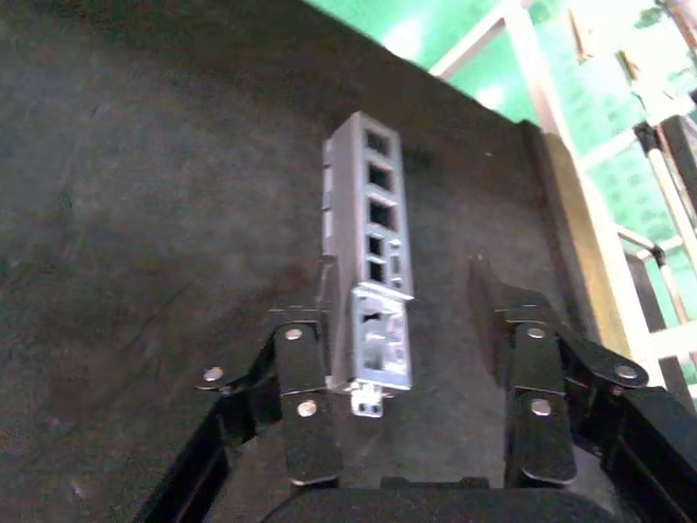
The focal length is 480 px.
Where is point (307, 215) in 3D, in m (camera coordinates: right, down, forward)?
(-0.017, -0.020, 0.206)

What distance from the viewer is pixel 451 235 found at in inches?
10.30

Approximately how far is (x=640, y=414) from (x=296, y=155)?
166 mm

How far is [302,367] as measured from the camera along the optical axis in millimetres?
108

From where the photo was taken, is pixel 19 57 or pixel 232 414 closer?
pixel 232 414

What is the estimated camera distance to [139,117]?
0.175 metres

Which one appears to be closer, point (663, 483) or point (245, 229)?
point (663, 483)

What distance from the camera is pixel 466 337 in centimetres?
24.2

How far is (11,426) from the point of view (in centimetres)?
12.8

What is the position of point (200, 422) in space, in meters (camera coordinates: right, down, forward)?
(-0.029, 0.031, 0.093)

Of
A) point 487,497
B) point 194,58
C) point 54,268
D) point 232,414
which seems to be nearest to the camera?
point 487,497

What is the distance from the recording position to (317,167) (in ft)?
0.714

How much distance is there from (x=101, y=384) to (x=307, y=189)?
0.361 ft

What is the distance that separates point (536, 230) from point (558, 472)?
0.261 m

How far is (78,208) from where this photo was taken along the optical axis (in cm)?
15.4

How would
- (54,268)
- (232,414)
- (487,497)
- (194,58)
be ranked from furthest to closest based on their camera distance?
1. (194,58)
2. (54,268)
3. (232,414)
4. (487,497)

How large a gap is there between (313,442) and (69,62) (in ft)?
0.510

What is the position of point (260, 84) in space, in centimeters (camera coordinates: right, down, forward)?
(-3.8, -7.8, 21.3)

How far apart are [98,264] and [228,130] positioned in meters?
0.075

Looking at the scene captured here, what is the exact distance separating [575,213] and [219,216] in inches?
10.97

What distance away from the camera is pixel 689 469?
0.077 meters

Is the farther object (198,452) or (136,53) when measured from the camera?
(136,53)

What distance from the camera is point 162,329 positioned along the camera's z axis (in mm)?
156
